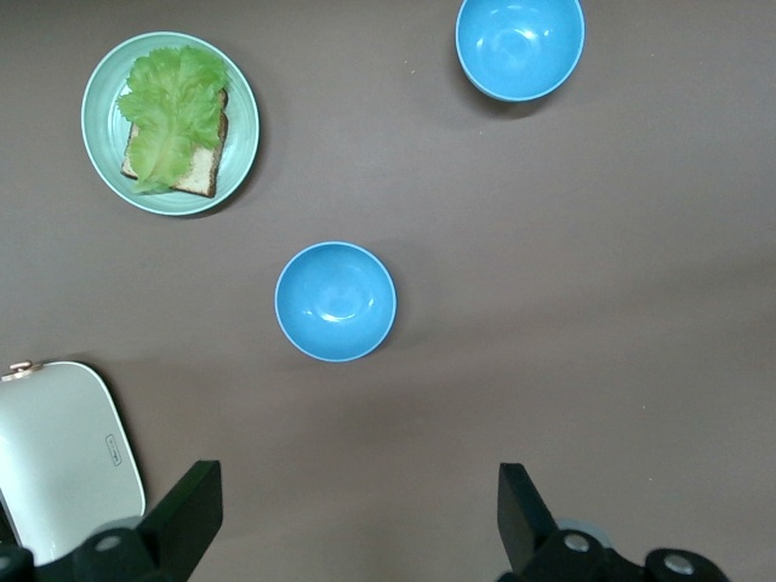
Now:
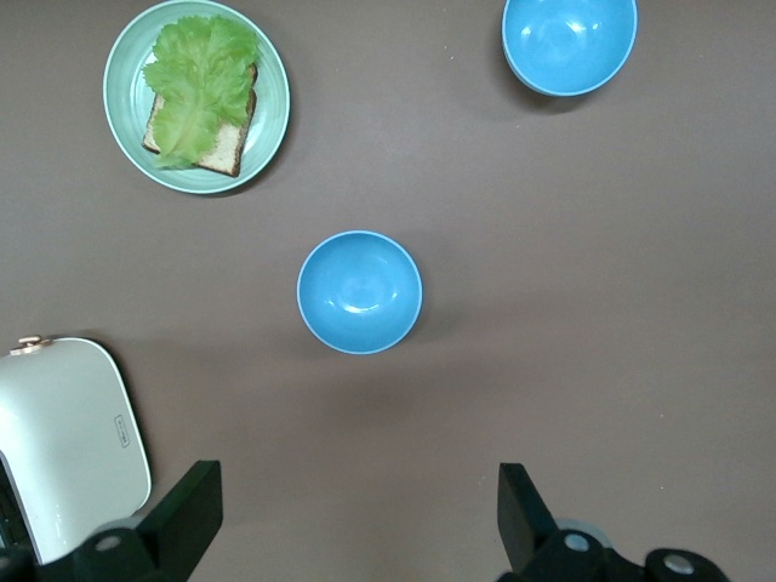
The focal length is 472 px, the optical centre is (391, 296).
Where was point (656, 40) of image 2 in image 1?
[607, 43]
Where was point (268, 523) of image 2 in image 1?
[262, 535]
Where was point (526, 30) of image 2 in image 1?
[481, 41]
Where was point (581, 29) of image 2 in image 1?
[534, 36]
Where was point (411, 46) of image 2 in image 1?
[373, 63]
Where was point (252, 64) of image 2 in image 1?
[222, 90]
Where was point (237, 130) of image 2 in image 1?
[210, 153]
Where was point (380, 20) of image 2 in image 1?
[341, 40]
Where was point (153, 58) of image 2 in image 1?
[127, 90]
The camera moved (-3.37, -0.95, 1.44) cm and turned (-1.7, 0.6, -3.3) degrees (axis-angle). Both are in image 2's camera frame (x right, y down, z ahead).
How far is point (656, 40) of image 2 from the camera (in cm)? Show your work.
Same point in image 1: (607, 43)
Lens distortion: small
Corrected for the turn = (607, 43) rotated by (1.7, -0.6, 3.3) degrees = (619, 39)
Disparity in x = 619 - 656 = -37 px
Pixels from centre = 619 - 391 = 228 px
Depth = (focal length * move right - pixels from centre * move ahead) / disparity = (472 * (-3.37) - 228 * 1.44) / (-37) = (-1590.64 - 328.32) / (-37) = -1918.96 / (-37) = 51.9 cm
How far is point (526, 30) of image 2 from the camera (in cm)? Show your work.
Same point in image 1: (481, 41)
Lens distortion: small
Corrected for the turn = (481, 41) rotated by (1.7, -0.6, 3.3) degrees = (492, 29)
Disparity in x = 492 - 526 = -34 px
Pixels from centre = 492 - 391 = 101 px
Depth = (focal length * move right - pixels from centre * move ahead) / disparity = (472 * (-3.37) - 101 * 1.44) / (-34) = (-1590.64 - 145.44) / (-34) = -1736.08 / (-34) = 51.1 cm
